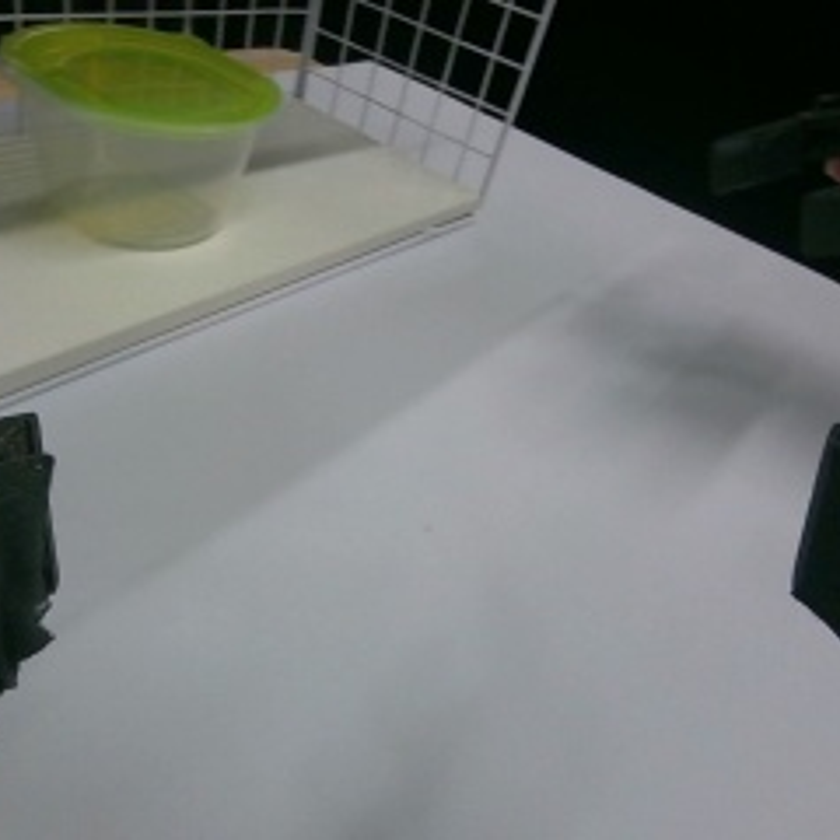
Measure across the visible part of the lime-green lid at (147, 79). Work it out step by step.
Real size ≈ 10.8 cm
Endpoints: (3, 55), (279, 101)
Apparent size = sqrt((279 - 3)^2 + (101 - 55)^2) = 280 px
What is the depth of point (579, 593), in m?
0.251
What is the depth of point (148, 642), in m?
0.200
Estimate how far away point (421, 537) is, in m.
0.253
